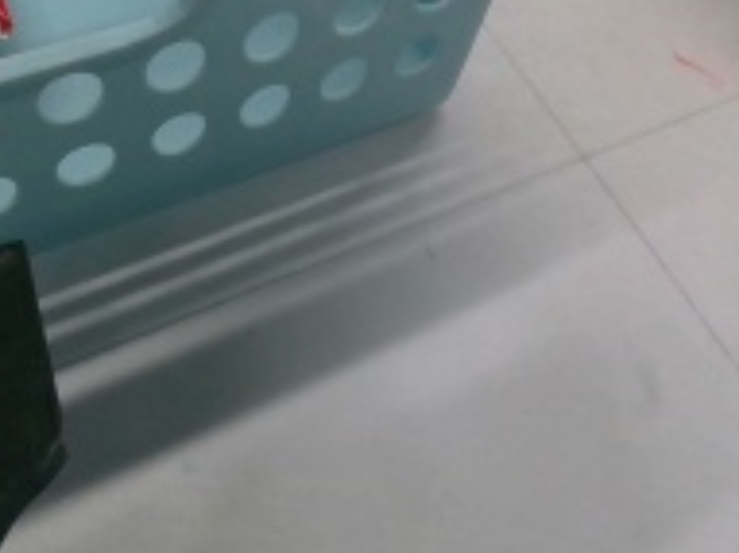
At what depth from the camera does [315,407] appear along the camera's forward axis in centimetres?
14.1

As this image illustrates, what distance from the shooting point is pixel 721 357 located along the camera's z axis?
0.512 ft

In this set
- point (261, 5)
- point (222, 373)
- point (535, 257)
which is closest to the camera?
point (261, 5)

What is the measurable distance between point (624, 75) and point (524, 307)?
6.7 cm

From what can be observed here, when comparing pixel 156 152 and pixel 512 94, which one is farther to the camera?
pixel 512 94

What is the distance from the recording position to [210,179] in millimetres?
155

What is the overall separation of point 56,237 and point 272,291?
0.121 feet

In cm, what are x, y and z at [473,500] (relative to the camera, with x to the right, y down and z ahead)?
(1.7, 3.7, 13.6)

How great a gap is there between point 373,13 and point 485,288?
5.2 cm

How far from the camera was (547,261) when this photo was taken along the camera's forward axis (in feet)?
0.531

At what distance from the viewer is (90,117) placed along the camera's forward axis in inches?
4.82

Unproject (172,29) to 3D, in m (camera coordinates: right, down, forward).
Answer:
(-0.025, -0.032, 0.114)

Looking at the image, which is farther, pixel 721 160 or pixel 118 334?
pixel 721 160

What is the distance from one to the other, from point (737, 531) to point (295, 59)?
108 millimetres

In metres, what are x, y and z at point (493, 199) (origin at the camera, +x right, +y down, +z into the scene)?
(0.025, -0.015, 0.168)

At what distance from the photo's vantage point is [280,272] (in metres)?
0.153

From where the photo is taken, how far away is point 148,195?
0.148 meters

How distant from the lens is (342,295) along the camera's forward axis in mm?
152

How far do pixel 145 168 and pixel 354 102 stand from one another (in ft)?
0.129

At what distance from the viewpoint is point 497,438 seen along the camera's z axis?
0.142m

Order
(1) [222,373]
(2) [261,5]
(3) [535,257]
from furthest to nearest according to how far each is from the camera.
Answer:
(3) [535,257], (1) [222,373], (2) [261,5]

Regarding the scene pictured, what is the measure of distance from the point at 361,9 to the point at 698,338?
86mm

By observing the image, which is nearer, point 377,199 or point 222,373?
point 222,373
